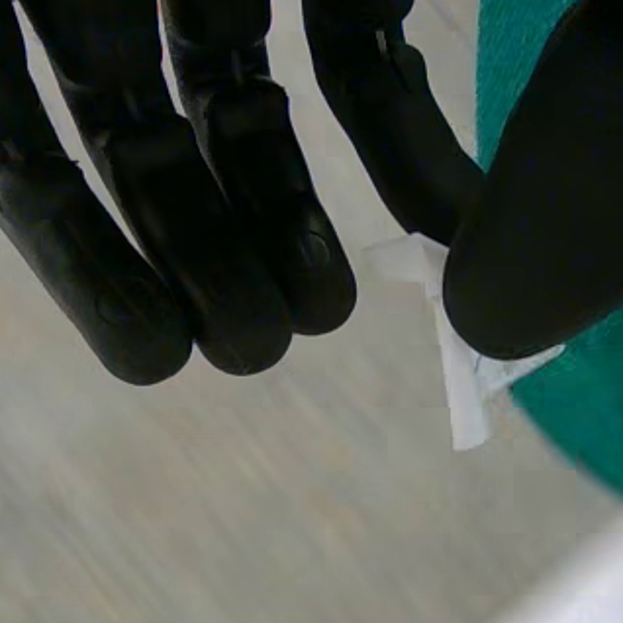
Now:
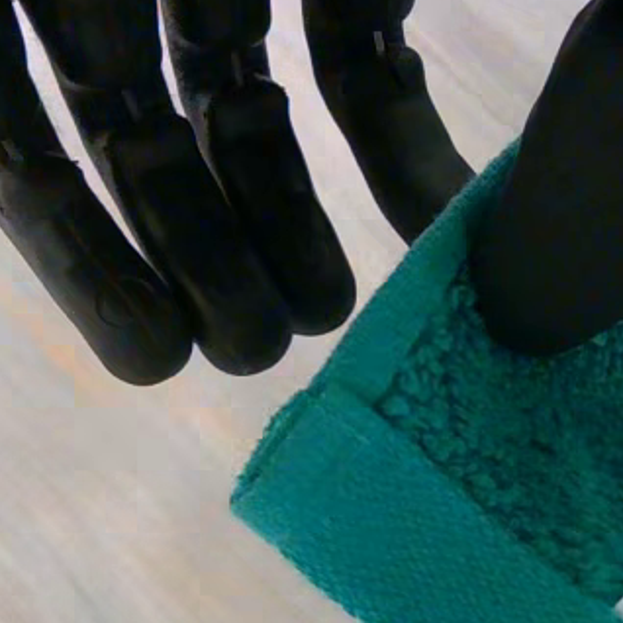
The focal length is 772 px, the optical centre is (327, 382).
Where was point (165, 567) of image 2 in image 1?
out of view
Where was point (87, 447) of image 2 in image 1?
out of view
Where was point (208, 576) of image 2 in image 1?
out of view
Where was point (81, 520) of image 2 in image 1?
out of view
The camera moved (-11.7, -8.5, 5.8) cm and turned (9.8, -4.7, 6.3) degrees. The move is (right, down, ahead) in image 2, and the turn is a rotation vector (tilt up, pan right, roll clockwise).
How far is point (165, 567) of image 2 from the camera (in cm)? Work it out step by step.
Same point in image 1: out of view, so can't triangulate
Depth by eye ≈ 49.8 cm
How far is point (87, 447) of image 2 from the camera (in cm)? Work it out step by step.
Same point in image 1: out of view, so can't triangulate
Depth by eye ≈ 50.9 cm
